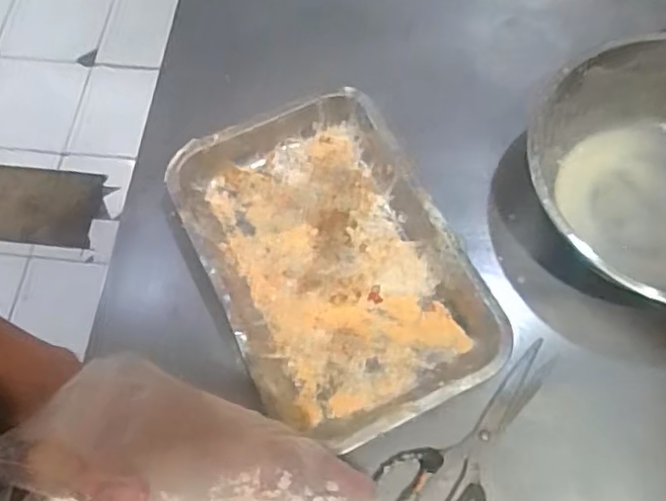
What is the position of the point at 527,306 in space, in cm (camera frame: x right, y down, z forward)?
(17.0, 4.9, 53.4)

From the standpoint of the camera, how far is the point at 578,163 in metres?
0.583

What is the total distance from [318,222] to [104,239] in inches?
43.24

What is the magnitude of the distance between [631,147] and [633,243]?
0.099 m

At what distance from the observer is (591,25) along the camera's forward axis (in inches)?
24.96

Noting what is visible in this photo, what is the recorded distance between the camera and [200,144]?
0.556 m

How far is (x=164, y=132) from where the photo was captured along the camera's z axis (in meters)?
0.602

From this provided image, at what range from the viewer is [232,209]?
569mm

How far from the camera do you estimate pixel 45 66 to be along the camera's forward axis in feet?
5.796

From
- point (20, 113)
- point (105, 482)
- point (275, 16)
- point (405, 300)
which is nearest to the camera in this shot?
point (105, 482)

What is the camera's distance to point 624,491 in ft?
1.530

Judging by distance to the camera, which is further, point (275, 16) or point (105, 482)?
point (275, 16)

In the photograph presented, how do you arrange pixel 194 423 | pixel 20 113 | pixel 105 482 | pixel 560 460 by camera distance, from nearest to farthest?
pixel 105 482
pixel 194 423
pixel 560 460
pixel 20 113

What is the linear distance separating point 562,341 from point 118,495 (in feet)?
1.310

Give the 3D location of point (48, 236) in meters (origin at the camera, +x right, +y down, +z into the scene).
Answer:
(-0.703, -0.034, 1.499)

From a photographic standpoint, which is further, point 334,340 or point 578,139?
point 578,139

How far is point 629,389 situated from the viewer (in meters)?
0.497

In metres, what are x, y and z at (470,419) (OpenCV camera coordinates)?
(0.111, 0.136, 0.487)

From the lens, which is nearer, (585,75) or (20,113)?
(585,75)

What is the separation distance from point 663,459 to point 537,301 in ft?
0.508

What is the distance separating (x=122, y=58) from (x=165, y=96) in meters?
1.302

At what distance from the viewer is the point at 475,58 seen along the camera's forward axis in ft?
2.142

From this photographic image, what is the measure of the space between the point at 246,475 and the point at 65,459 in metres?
0.076
